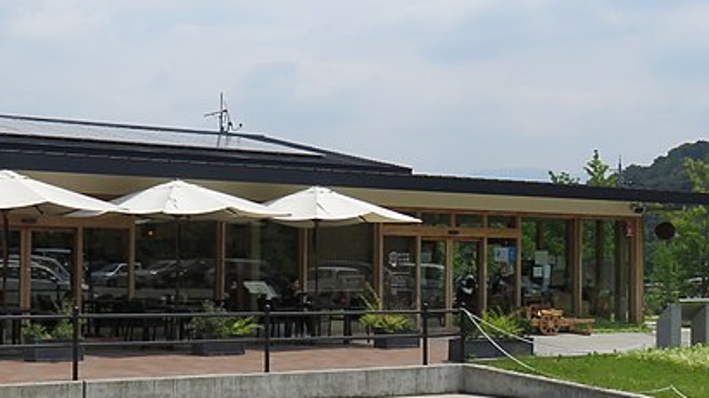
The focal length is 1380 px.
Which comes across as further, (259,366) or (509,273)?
(509,273)

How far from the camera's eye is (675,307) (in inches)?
909

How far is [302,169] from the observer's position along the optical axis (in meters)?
24.3

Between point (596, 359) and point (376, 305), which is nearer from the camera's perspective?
point (596, 359)

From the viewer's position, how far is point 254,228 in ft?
79.6

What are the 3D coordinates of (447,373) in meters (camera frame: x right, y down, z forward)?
(1.23, 2.33, 18.87)

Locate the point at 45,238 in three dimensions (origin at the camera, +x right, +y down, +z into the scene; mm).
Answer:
(-4863, 624, 21476)

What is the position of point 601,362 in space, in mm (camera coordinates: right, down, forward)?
(3414, 2305, 20103)

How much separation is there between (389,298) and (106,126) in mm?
8166

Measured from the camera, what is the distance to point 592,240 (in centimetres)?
3097

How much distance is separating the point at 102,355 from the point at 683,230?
89.4 feet

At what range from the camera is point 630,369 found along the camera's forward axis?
19.5 meters

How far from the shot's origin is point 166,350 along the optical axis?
20.1m

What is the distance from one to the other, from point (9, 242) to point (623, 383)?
930cm

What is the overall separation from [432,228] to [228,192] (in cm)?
489

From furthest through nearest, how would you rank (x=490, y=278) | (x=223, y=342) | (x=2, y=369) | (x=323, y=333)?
(x=490, y=278) → (x=323, y=333) → (x=223, y=342) → (x=2, y=369)

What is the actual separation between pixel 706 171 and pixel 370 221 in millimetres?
29978

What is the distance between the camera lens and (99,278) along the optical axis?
22206 millimetres

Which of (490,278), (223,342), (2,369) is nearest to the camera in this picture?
(2,369)

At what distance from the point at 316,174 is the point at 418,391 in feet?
22.3

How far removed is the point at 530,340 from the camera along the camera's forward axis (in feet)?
67.0

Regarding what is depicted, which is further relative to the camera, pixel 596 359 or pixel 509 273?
pixel 509 273

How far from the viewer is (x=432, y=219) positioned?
2770 centimetres
